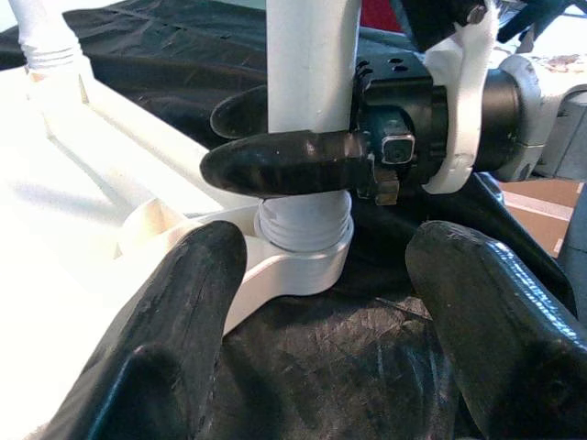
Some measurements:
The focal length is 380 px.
### Along the viewing direction, how far away is point x=54, y=120? No need to be exact.
~0.28m

### What is the depth separation between point x=215, y=262 and point x=374, y=251, the farther of the two? No need to be exact.
~0.15m

### Please estimate how far point x=149, y=71 lies from point x=255, y=388. No need to be exact.
~0.36m

### How far is point x=325, y=257 away from point x=54, y=120? No need to be exact.
~0.24m

### Roughly how far is point x=244, y=318 from point x=215, y=262 in the actual scene? No need to be exact.
~0.12m

### How far is point x=244, y=318 from me, looking through this camera? No need to be exact.
~0.19m

